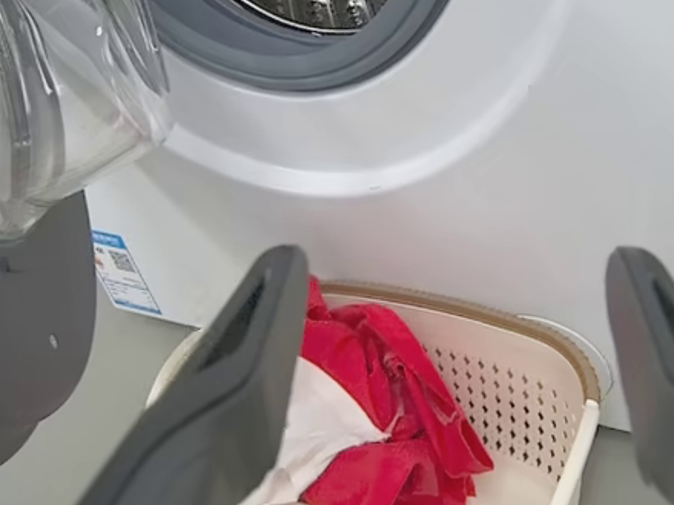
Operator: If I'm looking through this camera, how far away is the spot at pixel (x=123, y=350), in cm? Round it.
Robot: Estimated at 83 cm.
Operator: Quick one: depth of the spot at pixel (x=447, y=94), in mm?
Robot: 477 mm, roughly.
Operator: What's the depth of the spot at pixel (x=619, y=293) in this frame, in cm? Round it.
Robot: Roughly 10 cm.
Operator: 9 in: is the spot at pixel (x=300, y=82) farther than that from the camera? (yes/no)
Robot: Yes.
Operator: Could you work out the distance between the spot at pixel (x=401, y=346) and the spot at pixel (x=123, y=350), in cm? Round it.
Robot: Roughly 39 cm.
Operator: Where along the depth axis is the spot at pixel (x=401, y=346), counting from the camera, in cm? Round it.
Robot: It's about 55 cm away.
